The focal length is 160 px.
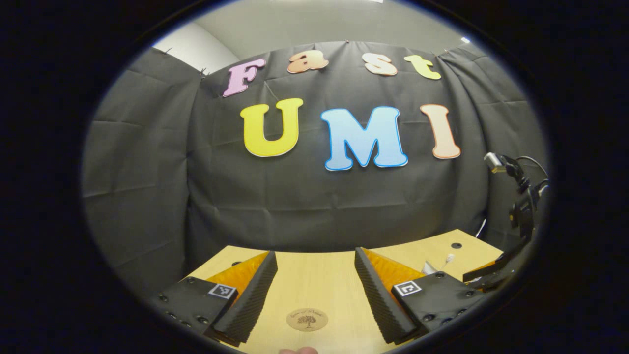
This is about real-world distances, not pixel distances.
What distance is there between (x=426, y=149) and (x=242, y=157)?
1084mm

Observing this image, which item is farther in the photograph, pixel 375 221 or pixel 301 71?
pixel 301 71

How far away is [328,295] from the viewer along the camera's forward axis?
0.328 metres

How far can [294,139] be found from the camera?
2.745ft

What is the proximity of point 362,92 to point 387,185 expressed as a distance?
24.57 inches

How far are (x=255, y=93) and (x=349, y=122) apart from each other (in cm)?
69.5

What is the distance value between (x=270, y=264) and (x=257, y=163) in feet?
2.670

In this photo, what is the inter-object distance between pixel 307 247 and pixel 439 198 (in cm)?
82.7

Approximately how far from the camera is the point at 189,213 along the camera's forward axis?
90.0 centimetres

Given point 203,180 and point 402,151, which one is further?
point 203,180

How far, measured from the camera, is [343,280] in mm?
406

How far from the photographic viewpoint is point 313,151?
810 mm

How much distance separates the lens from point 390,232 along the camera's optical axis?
73.2 centimetres

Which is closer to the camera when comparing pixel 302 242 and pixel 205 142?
pixel 302 242

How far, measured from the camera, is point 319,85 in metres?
0.816

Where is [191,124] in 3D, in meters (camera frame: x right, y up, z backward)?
(-1.032, 0.513, -0.924)

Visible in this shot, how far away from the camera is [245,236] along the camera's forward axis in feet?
2.795

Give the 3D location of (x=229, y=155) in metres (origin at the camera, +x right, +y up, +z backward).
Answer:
(-0.548, 0.171, -0.883)

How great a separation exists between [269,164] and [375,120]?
2.141ft

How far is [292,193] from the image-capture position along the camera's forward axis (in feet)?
2.695

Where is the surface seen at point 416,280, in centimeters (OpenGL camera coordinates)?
(6.6, -7.5, -6.4)
